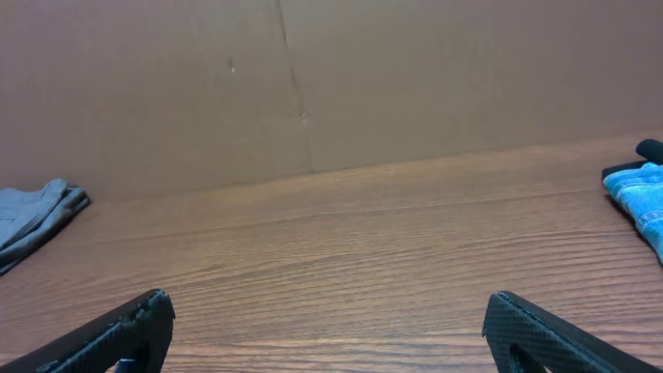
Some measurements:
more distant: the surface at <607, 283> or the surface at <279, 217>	The surface at <279, 217>.
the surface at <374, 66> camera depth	55 cm.
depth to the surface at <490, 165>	55 cm.
